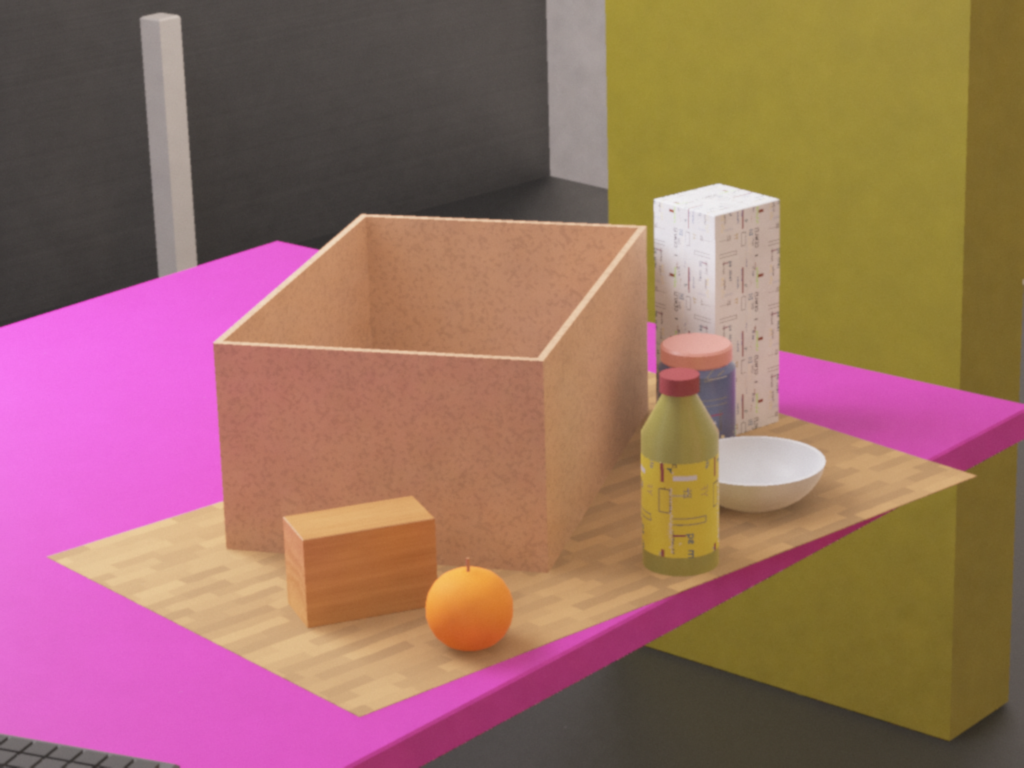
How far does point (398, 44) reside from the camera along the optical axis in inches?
236.30

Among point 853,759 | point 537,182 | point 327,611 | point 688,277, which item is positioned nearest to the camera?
point 327,611

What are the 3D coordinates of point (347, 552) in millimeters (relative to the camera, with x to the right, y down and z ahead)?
(-119, 122, 1926)

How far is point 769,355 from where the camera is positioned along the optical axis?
2.301 metres

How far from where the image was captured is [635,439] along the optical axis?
90.38 inches

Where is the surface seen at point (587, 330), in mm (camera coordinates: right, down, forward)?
(60, -42, 2106)

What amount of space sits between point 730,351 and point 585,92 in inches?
162.59

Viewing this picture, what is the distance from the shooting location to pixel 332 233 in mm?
5986

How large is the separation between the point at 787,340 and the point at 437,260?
47.75 inches

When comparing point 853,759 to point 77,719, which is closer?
point 77,719

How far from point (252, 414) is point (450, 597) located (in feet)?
0.881

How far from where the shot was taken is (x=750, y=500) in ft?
6.873

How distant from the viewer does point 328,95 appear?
589.1 centimetres

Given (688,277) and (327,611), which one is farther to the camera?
(688,277)

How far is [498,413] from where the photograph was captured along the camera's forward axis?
1987 mm

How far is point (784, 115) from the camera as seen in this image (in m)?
3.406

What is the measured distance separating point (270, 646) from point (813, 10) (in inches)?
65.65

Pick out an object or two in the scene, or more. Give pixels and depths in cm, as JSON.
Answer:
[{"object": "block", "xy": [359, 561], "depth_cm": 193.2}, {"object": "bottle", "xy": [680, 480], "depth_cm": 198.1}]
